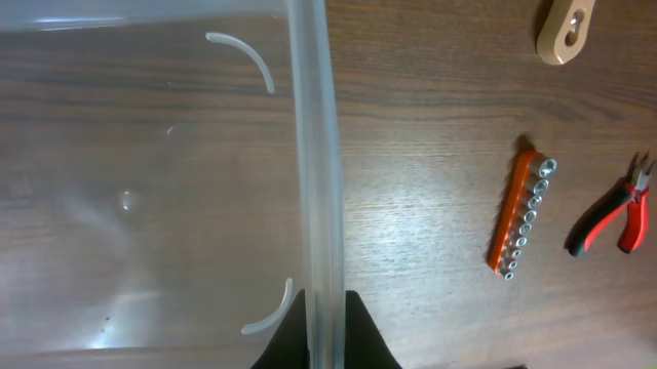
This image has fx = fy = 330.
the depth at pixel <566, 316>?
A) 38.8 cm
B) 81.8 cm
A

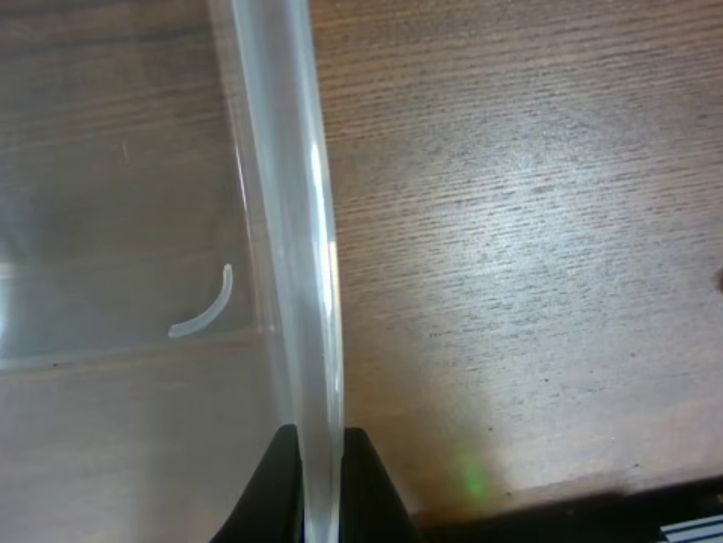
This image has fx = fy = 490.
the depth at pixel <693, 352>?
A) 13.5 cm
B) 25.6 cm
B

